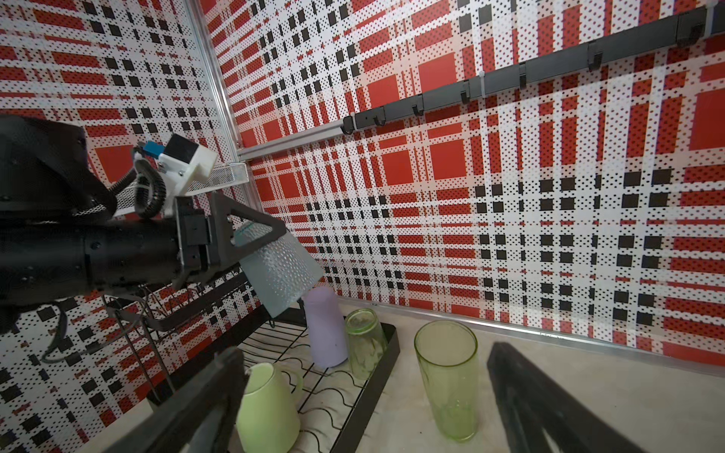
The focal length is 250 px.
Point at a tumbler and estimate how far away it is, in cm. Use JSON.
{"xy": [446, 343], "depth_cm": 38.1}
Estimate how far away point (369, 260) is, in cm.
73.9
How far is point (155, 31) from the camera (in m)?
0.668
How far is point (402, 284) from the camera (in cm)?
71.1
